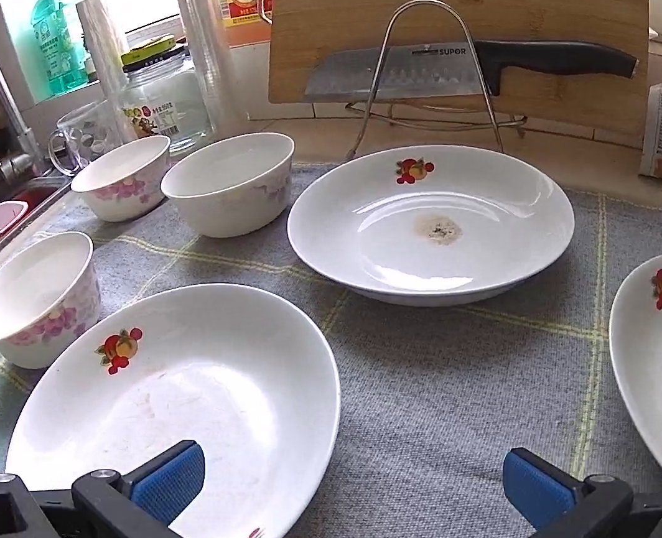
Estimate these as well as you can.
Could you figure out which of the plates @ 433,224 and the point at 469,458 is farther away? the plates @ 433,224
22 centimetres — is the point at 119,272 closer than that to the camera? nope
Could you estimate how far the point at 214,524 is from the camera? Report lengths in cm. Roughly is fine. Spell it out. seventeen centimetres
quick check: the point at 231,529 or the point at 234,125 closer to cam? the point at 231,529
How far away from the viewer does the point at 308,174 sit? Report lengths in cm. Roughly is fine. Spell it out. forty-two centimetres
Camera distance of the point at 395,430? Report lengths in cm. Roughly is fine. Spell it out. twenty centimetres
